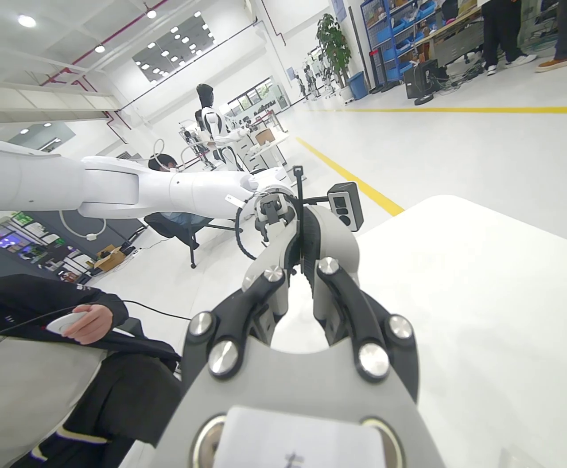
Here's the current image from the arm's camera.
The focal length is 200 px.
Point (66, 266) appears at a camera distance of 362.2 centimeters.
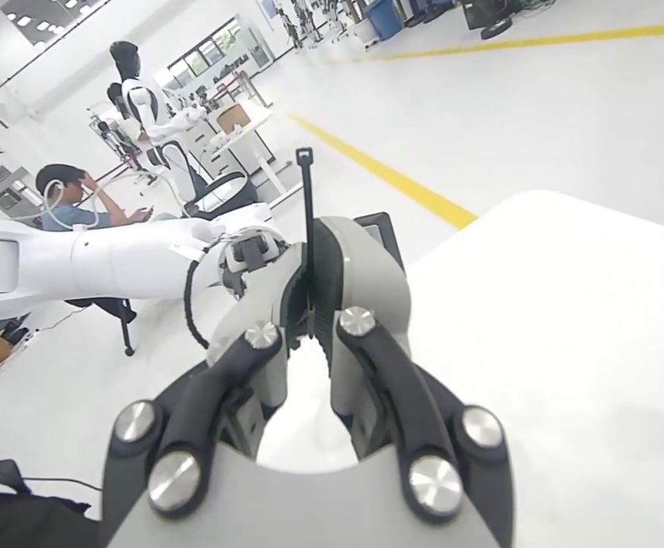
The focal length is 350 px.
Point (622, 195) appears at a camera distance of 126.6 centimeters.
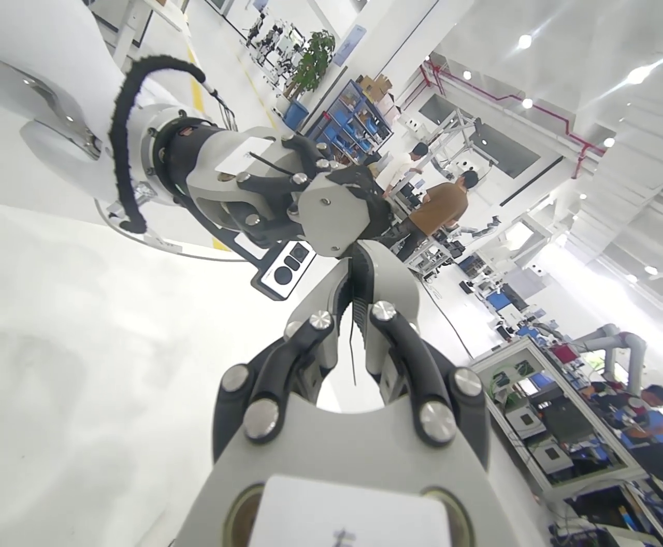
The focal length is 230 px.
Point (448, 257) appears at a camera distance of 441.4 centimeters.
